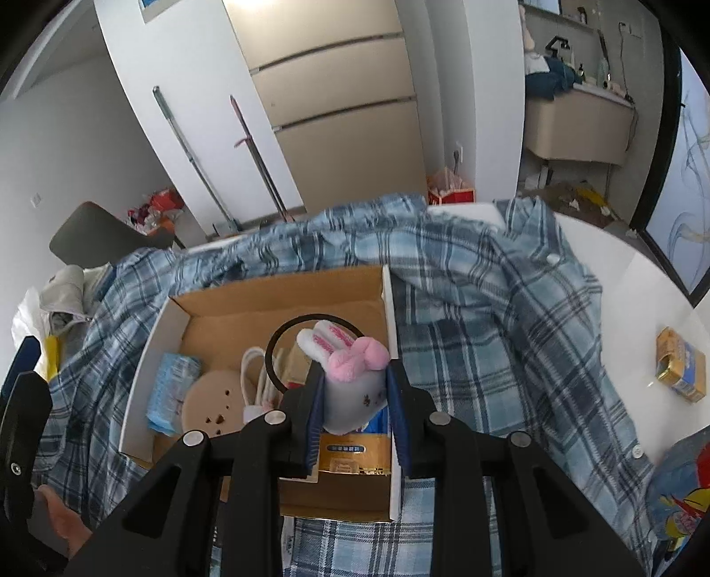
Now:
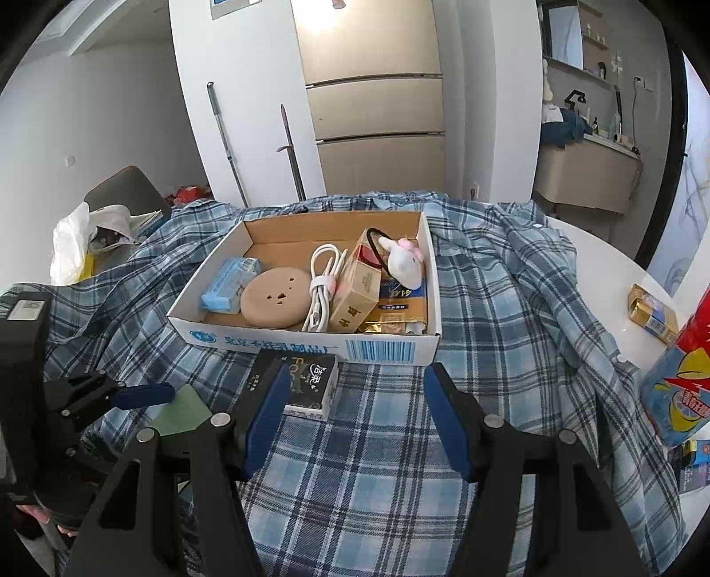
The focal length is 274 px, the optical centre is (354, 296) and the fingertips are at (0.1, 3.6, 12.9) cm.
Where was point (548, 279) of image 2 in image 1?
[566, 390]
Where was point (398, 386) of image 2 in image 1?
[359, 534]
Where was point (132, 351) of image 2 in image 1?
[109, 467]
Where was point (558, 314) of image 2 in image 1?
[569, 450]
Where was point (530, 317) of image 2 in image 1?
[534, 426]
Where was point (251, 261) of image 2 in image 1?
[184, 363]
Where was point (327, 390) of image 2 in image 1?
[283, 539]
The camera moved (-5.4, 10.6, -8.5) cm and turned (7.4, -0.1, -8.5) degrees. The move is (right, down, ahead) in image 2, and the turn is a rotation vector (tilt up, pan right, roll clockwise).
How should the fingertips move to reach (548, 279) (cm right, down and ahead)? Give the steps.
In image 1: (566, 390)
Lens distortion: too large to triangulate
Depth: about 19.7 cm
Right of the camera: about 17.2 cm
Down from the camera: about -1.5 cm
Offset = (right, down, depth) - fingertips = (17.2, -1.5, 19.7) - (0.1, 3.6, 12.9) = (17.1, -5.1, 6.8) cm
Between the fingers? no
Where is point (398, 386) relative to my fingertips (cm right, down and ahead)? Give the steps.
In image 1: (359, 534)
Lens distortion: too large to triangulate
Depth: about 19.4 cm
Right of the camera: about 3.3 cm
Down from the camera: about 6.7 cm
Offset = (right, down, depth) - fingertips = (3.3, 6.7, 19.4) - (0.1, 3.6, 12.9) = (3.2, 3.1, 6.5) cm
Between the fingers? no
